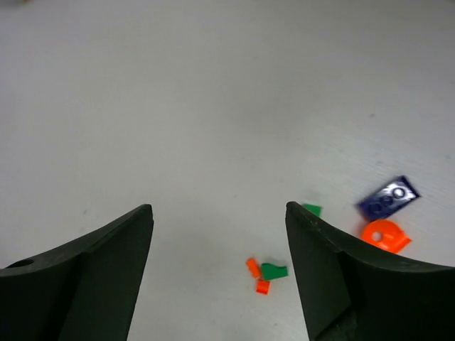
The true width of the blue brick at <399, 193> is 3.1 centimetres.
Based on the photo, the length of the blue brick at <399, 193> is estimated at 6.4 centimetres.
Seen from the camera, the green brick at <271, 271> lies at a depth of 35.1 centimetres.
